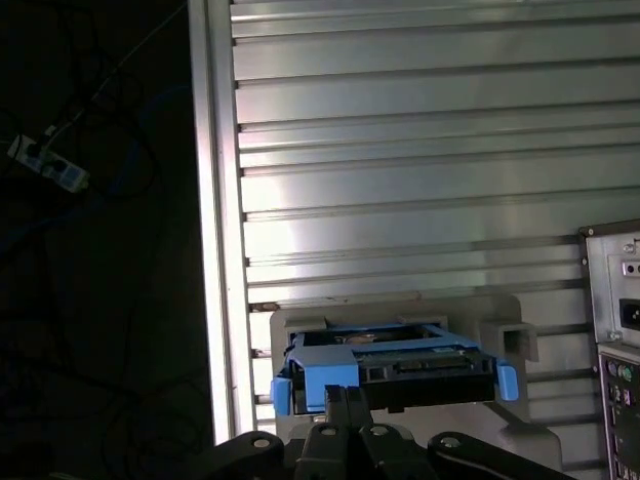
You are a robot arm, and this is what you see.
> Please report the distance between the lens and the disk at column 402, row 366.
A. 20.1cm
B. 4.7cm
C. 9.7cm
A. 20.1cm
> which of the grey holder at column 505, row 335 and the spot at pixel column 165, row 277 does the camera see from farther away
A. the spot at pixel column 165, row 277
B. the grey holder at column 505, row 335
A. the spot at pixel column 165, row 277
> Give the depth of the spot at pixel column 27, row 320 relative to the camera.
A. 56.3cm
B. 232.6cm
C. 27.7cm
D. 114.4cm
D. 114.4cm
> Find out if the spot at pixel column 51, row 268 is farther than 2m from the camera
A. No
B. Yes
A. No
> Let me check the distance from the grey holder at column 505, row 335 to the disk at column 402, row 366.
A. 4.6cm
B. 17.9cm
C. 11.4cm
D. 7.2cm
B. 17.9cm
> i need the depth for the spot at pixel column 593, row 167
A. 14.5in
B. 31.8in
A. 14.5in
